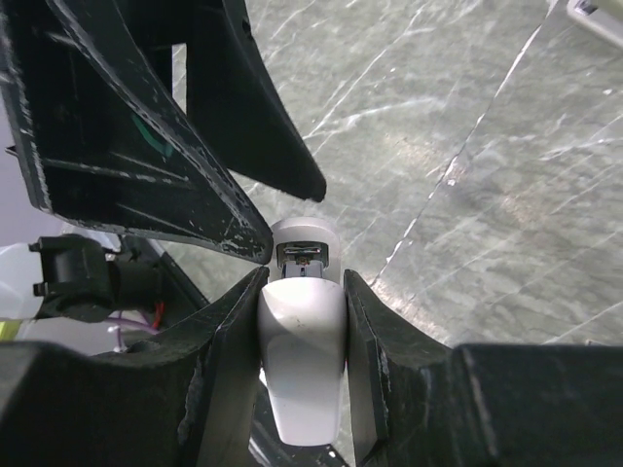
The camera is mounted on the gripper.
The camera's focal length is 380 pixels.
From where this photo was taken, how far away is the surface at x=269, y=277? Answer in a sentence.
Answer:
Seen from the camera, the surface at x=269, y=277 lies at a depth of 148 mm.
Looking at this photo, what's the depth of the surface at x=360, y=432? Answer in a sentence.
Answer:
Measured from the camera, the surface at x=360, y=432 is 84 mm away.
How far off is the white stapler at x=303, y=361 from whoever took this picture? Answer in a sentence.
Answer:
The camera sees the white stapler at x=303, y=361 at a depth of 118 mm.
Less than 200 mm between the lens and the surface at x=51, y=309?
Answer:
nope
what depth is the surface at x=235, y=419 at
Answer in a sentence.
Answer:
The z-distance from the camera to the surface at x=235, y=419 is 94 mm.
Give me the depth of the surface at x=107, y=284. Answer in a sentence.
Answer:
From the look of it, the surface at x=107, y=284 is 416 mm from the camera.
